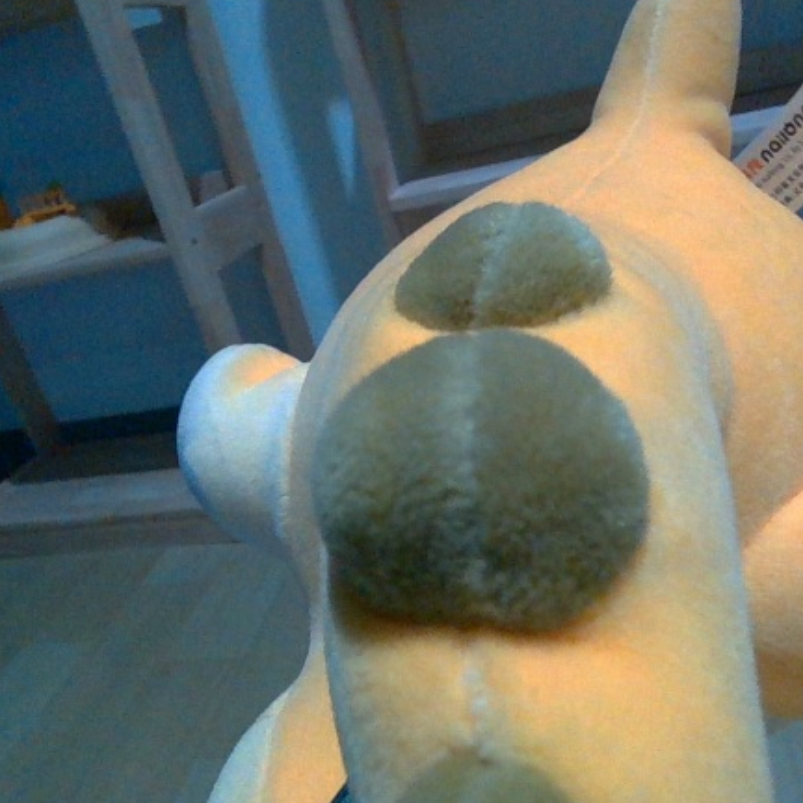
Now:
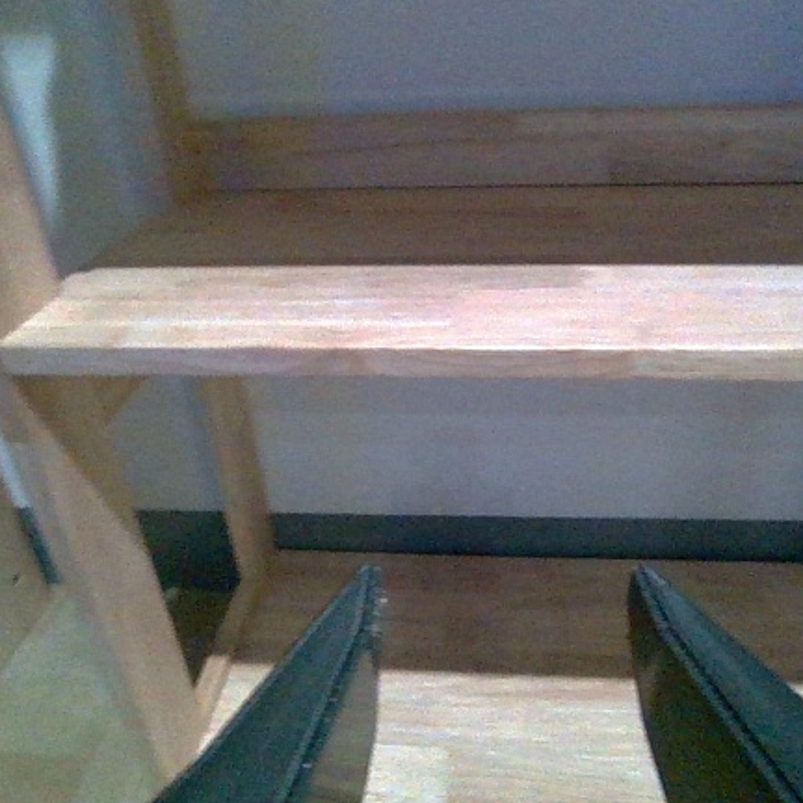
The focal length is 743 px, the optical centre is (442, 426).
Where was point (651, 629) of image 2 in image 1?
on the gripper
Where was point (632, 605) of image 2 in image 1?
on the gripper
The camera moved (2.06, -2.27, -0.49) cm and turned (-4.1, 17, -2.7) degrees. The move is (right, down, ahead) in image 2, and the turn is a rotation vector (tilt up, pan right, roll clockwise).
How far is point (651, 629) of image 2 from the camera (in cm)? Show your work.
Same point in image 1: it moves with the camera, so can't triangulate
Depth ≈ 8.5 cm
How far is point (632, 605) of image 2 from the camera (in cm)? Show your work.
Same point in image 1: it moves with the camera, so can't triangulate
Depth ≈ 9.2 cm
